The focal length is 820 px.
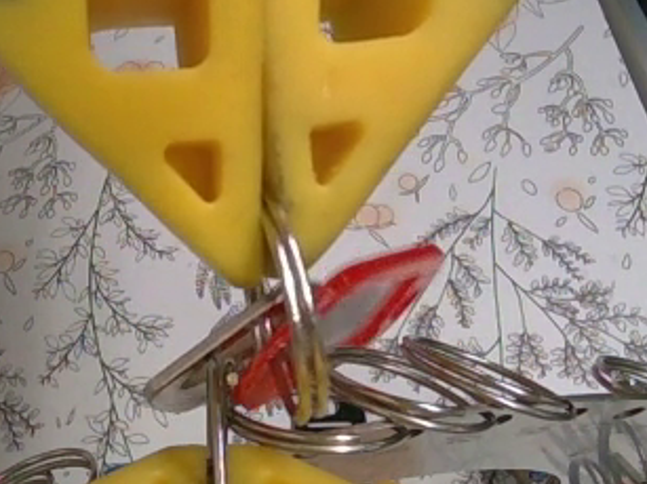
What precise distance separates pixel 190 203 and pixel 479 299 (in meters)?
0.219

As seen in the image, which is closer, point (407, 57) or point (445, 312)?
point (407, 57)

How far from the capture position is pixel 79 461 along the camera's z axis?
237mm

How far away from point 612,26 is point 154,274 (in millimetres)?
203

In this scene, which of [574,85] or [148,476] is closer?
[148,476]

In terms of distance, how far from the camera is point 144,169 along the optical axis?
0.070 metres

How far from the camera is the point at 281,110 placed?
72 millimetres

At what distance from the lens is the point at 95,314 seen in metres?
0.279

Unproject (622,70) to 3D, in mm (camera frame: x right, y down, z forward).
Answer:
(111, -65, 324)

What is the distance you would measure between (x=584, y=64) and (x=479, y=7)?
0.891 feet

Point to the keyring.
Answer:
(508, 445)

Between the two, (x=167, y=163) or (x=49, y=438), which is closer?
(x=167, y=163)

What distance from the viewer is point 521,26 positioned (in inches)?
13.20

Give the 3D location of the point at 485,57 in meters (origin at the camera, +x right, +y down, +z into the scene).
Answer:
(0.062, -0.072, 0.328)

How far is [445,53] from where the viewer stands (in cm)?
7.4

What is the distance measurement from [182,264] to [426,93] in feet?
0.729

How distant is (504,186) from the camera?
0.302 meters

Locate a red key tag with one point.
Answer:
(361,295)

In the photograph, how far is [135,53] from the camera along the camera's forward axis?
13.12 inches
